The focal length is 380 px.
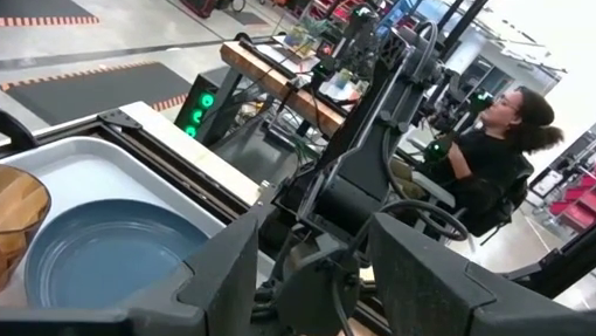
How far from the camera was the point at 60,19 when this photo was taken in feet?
9.001

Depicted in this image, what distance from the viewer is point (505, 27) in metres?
4.544

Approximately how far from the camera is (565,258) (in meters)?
0.540

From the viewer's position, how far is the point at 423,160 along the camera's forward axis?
6.230 feet

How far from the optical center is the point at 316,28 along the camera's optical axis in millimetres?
2142

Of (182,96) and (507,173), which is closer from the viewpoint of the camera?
(507,173)

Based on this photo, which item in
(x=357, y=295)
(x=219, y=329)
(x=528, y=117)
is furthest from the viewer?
(x=528, y=117)

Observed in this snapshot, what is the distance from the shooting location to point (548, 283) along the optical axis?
0.555 meters

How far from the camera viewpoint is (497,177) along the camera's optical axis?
185.0 cm

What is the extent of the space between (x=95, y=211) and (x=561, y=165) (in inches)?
217.06

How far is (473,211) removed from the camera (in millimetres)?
1901

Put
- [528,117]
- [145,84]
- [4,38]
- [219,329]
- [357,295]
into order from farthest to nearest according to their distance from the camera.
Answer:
[145,84] > [4,38] > [528,117] > [357,295] > [219,329]

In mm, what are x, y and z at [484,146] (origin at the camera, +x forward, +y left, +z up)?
(1838, -890, 101)

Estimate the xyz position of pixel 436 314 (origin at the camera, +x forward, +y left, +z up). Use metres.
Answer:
(0.071, -0.026, -0.027)

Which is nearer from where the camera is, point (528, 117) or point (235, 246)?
point (235, 246)

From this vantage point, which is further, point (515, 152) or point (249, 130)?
point (249, 130)

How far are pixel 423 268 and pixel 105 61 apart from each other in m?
3.027

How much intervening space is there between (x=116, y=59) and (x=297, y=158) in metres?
1.542

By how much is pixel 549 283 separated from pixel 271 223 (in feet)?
1.386

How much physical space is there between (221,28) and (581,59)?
425.0 centimetres

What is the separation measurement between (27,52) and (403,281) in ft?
9.222

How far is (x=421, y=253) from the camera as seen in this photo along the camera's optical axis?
8.0 centimetres

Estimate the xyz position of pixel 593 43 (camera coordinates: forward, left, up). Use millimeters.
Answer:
(4245, -3248, 1367)
